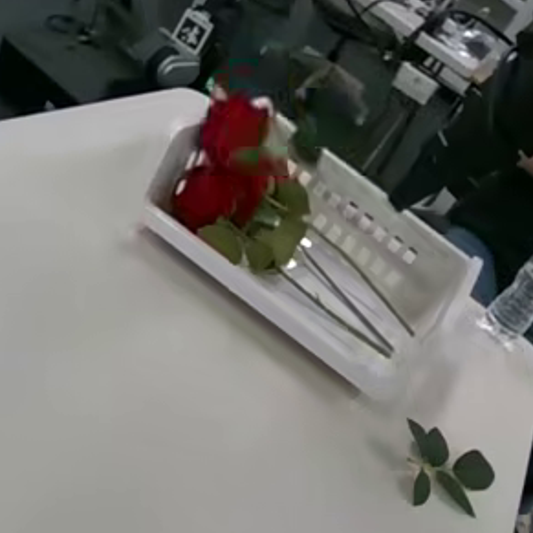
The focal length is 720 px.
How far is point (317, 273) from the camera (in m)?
0.915
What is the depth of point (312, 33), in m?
4.393
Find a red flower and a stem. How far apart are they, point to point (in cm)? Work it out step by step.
Red flower: pixel (229, 125), depth ≈ 77.2 cm
Stem: pixel (281, 271), depth ≈ 85.3 cm
Offset across the image ≈ 15.8 cm
Depth offset = 85.3 − 77.2 = 8.1 cm
Straight-line distance = √(offset across the image² + depth offset²) = √(15.8² + 8.1²) = 17.8 cm
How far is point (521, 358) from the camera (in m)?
1.092
